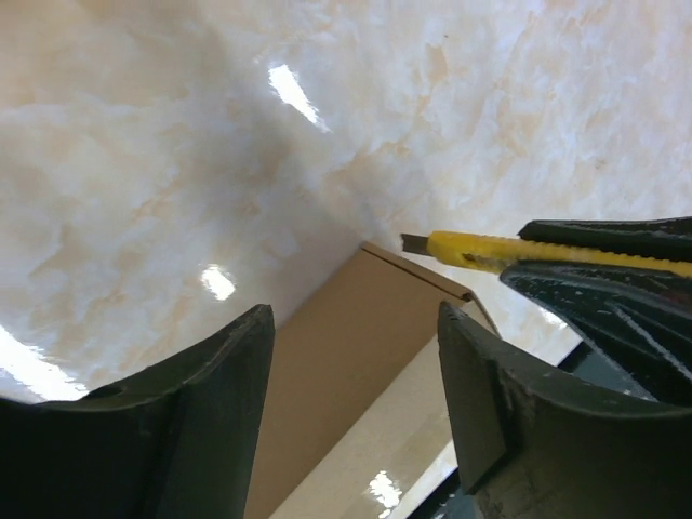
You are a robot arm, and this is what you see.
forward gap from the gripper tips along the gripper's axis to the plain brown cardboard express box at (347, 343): 0.6 inches
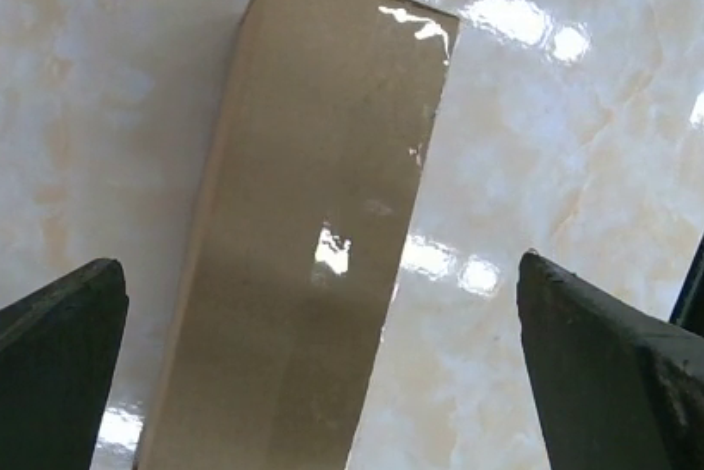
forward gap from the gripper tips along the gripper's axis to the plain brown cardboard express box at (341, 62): 1.9 inches
